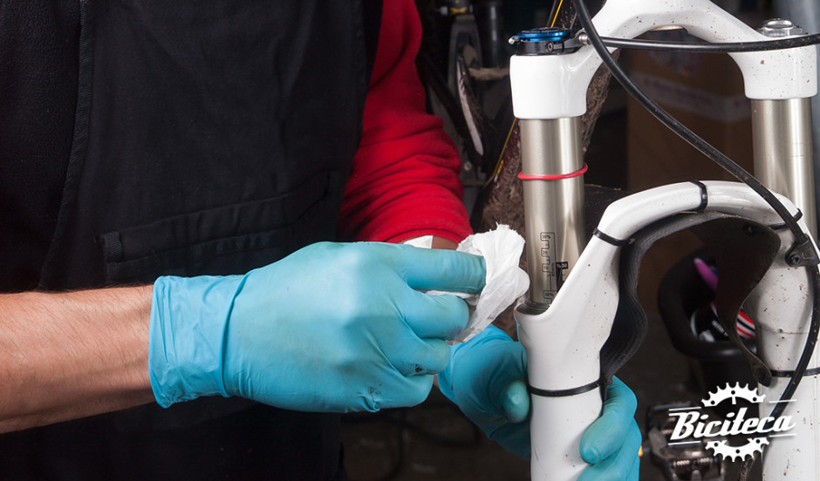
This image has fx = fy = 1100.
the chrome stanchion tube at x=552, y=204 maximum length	9.6 cm
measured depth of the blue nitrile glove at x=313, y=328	58.7 cm
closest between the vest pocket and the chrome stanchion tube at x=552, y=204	the chrome stanchion tube
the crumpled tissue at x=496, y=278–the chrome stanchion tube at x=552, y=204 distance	5.1 cm
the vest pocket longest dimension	15.4 cm
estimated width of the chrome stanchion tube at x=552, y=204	2.9 cm
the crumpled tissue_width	5.4 cm
